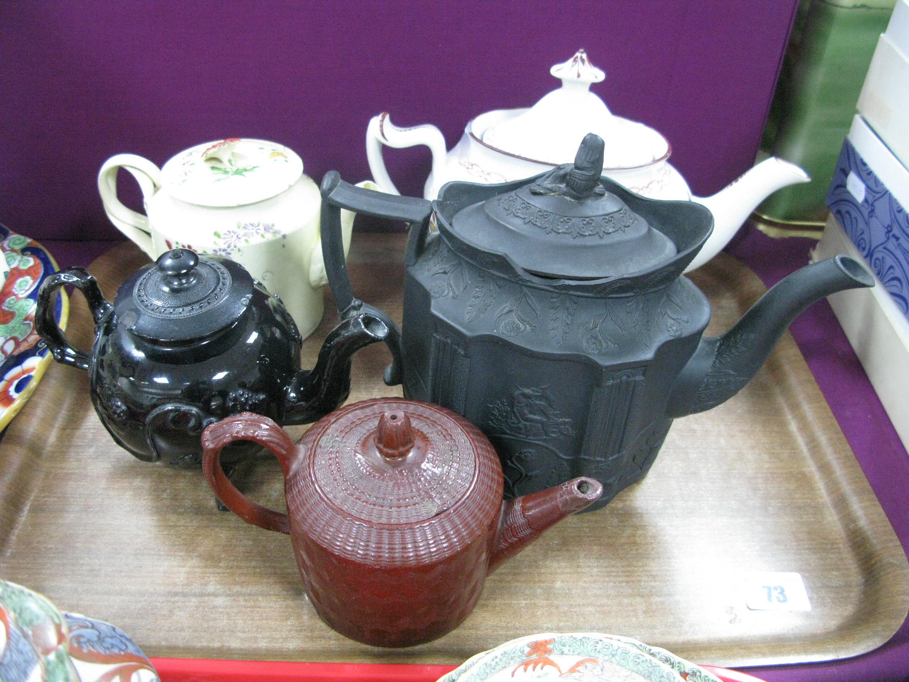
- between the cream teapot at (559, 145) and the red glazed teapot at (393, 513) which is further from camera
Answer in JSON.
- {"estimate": "cream teapot"}
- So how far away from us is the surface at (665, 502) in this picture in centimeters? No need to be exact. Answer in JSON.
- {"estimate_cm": 54}
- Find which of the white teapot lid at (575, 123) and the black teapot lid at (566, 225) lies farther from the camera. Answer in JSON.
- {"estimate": "white teapot lid"}
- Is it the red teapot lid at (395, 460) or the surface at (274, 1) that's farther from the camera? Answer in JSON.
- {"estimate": "surface at (274, 1)"}
